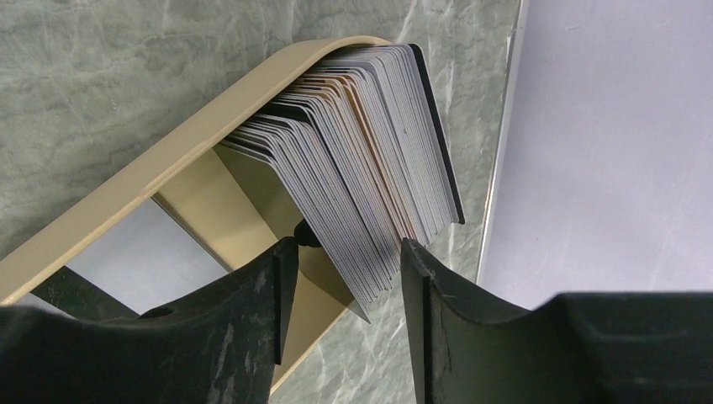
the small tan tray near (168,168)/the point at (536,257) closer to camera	the small tan tray near (168,168)
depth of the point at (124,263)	14.2 cm
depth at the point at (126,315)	14.5 cm
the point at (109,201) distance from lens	10.9 cm
